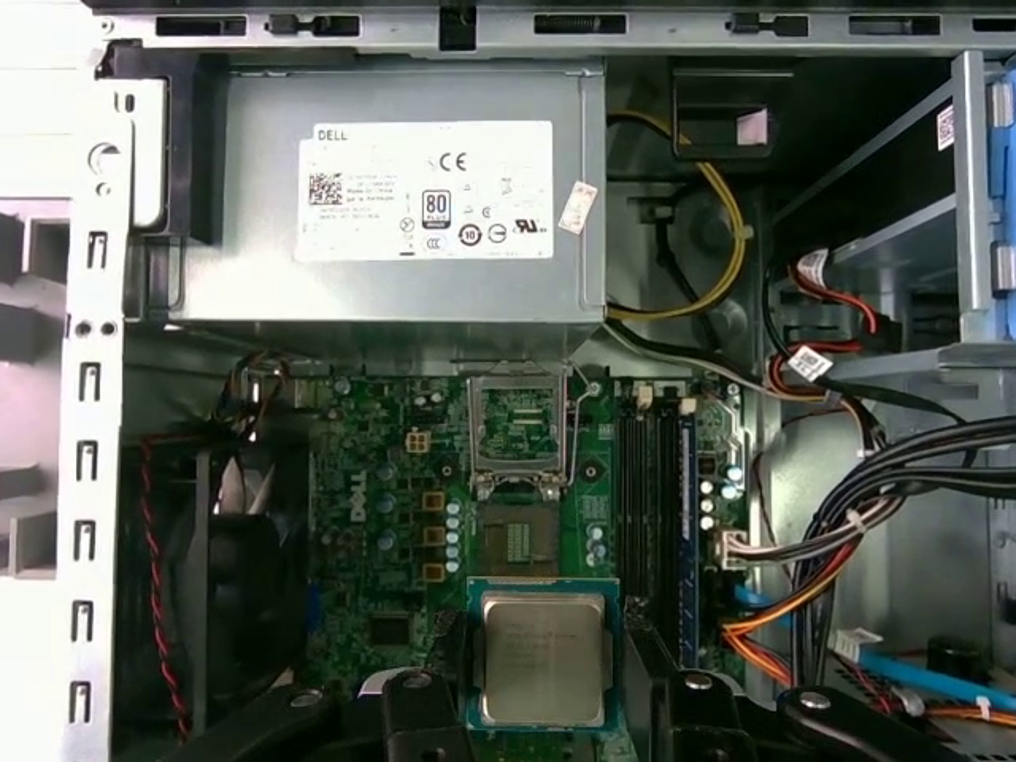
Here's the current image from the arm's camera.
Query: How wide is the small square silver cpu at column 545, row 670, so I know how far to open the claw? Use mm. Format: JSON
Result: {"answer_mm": 29}
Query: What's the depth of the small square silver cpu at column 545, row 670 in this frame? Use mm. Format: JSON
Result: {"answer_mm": 155}
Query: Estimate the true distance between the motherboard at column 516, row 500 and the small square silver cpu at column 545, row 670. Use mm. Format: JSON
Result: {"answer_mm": 175}
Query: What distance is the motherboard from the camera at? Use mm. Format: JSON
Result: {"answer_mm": 329}
